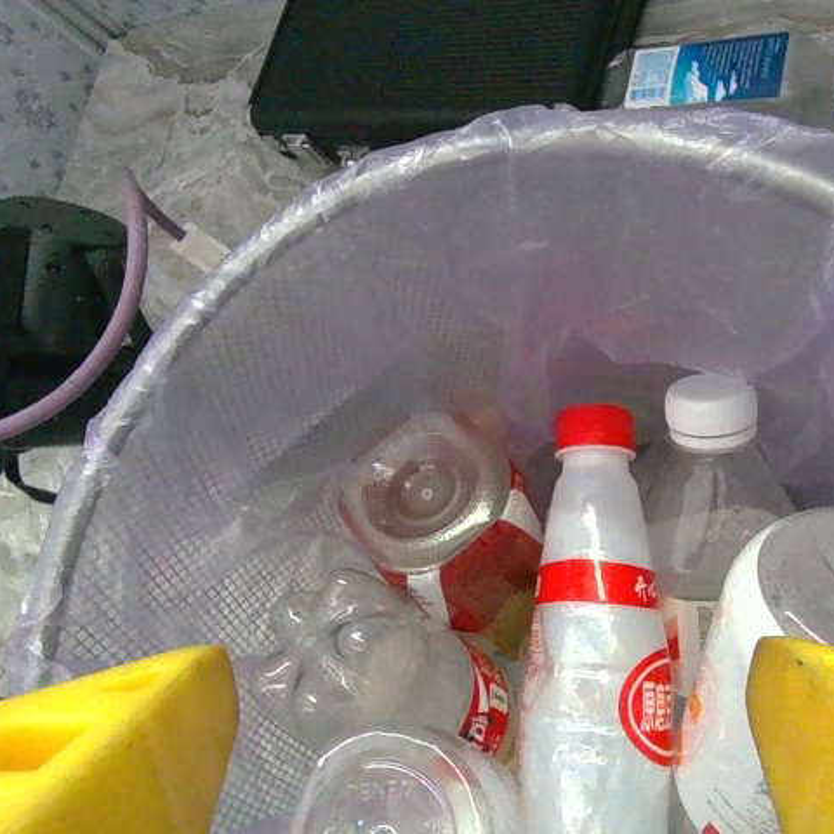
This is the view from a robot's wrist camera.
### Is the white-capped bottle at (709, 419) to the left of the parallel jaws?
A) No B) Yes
A

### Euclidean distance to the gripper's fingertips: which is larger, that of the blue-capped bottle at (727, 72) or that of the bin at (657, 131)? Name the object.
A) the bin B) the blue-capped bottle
B

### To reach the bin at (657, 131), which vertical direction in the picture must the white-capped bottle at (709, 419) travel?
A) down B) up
B

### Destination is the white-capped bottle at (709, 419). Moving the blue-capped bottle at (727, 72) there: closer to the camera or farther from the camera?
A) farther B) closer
B

